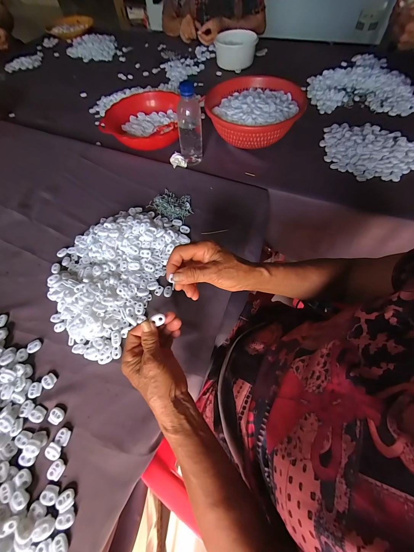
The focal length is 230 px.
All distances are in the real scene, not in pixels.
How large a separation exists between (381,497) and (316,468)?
0.051 metres

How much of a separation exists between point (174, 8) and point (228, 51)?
51.1 cm

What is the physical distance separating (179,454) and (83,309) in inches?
10.59

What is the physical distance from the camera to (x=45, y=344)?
39.8 centimetres

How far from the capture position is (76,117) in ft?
2.566

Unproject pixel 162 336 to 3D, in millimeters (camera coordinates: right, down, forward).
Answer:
(-64, 85, 327)

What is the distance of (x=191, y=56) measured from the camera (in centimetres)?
97.5

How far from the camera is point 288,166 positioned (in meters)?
0.610

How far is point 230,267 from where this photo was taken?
0.301 meters

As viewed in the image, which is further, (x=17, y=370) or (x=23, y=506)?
(x=17, y=370)

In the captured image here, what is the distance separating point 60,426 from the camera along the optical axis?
337 mm

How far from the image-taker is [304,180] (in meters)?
0.585

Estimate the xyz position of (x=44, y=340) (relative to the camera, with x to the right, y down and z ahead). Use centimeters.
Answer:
(-28.4, 11.2, 40.1)

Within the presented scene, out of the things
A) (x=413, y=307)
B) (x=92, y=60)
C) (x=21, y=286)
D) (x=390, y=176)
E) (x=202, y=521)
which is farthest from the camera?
(x=92, y=60)

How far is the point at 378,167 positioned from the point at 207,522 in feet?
2.473

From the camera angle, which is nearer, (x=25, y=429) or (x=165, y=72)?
(x=25, y=429)

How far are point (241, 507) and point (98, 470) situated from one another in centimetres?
19.8

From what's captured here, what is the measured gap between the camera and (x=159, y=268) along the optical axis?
0.459 metres

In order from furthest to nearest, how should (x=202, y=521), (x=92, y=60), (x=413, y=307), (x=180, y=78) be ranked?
1. (x=92, y=60)
2. (x=180, y=78)
3. (x=202, y=521)
4. (x=413, y=307)

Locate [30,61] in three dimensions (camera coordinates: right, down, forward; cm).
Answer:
(-78.7, -95.9, 102.9)

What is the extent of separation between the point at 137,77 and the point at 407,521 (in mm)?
1309

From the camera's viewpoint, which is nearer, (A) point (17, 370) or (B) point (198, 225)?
(A) point (17, 370)

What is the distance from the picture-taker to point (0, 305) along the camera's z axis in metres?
0.434
